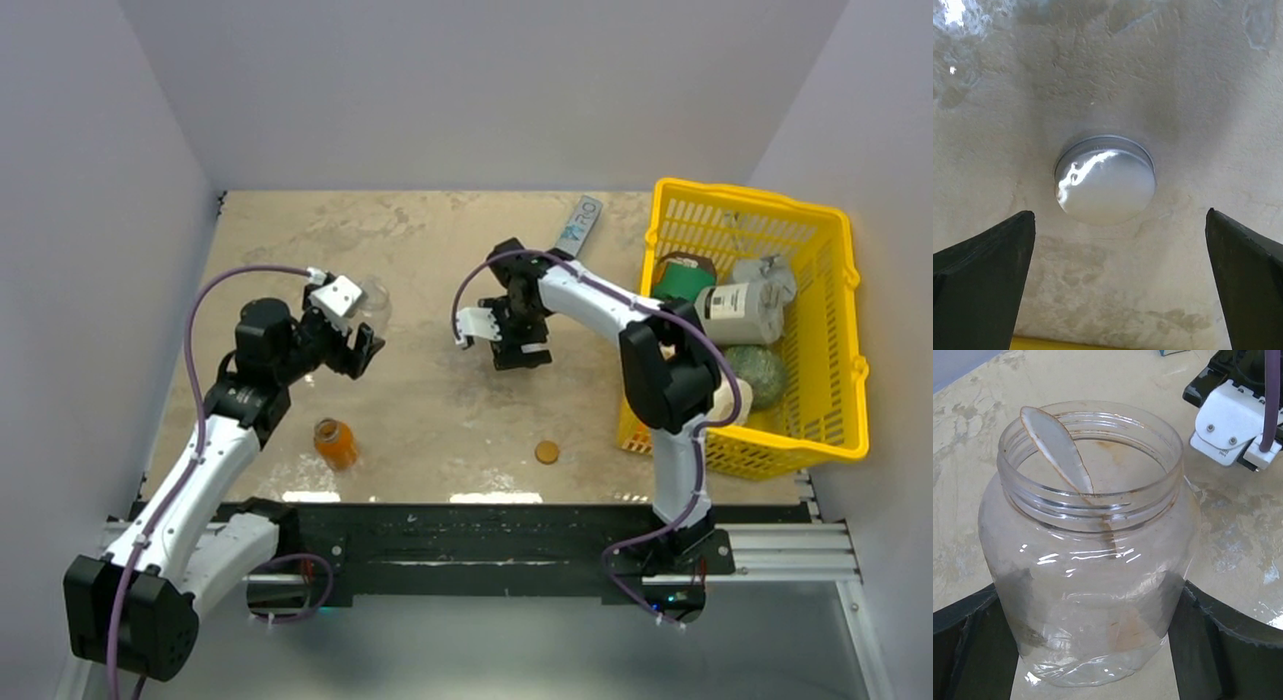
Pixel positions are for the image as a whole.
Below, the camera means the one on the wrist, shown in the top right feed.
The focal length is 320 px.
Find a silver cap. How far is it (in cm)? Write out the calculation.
Position in the image: (1105, 181)
Opposite edges: (1055, 183), (1154, 175)
Size in pixels = √((1154 − 1055)² + (183 − 175)²) = 99 px
Real size ≈ 5.1 cm
Depth = focal length × real size / size in pixels = 320 × 5.1 / 99 = 16.5 cm
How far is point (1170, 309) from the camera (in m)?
0.274
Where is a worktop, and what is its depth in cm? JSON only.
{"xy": [1261, 76], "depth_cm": 14.5}
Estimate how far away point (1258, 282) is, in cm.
9.1
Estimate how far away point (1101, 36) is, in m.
0.127
